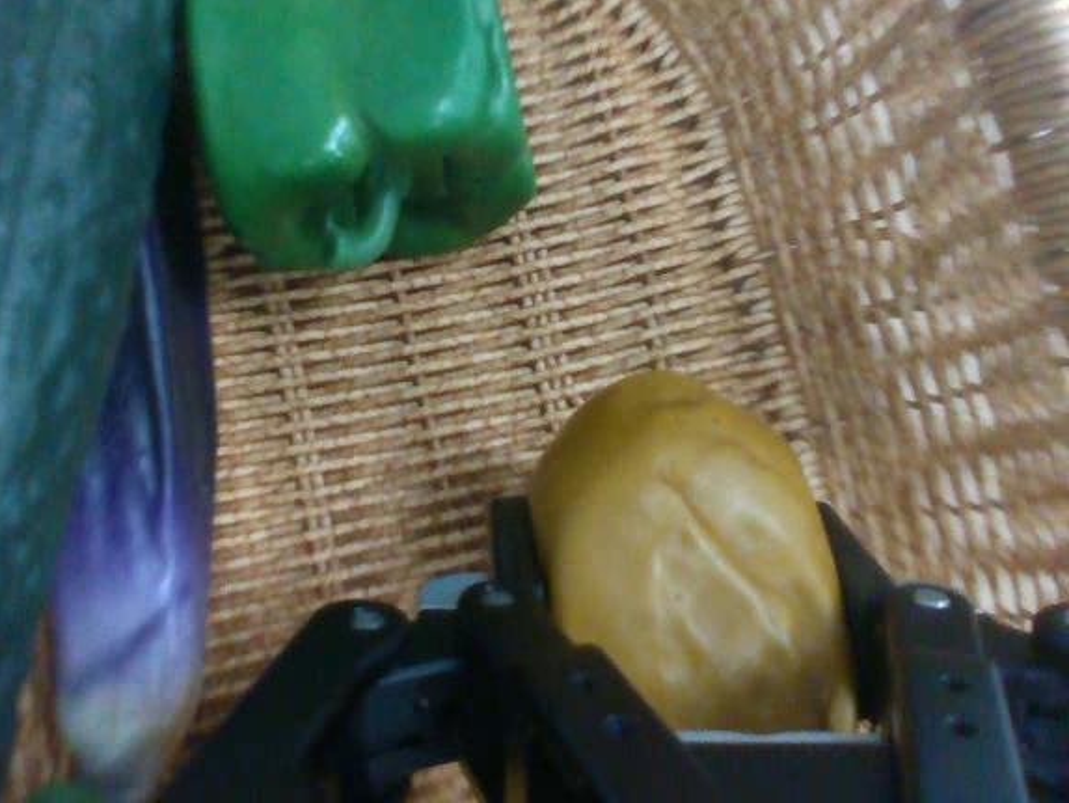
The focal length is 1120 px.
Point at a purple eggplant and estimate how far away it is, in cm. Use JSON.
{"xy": [140, 582], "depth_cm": 21.5}
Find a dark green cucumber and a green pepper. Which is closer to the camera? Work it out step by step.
Dark green cucumber: pixel (8, 319), depth ≈ 17.9 cm
Green pepper: pixel (351, 77), depth ≈ 20.6 cm
Depths: 17.9 < 20.6
Closer: dark green cucumber
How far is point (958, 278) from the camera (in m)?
0.235
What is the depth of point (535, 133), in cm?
27.1
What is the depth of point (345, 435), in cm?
25.9
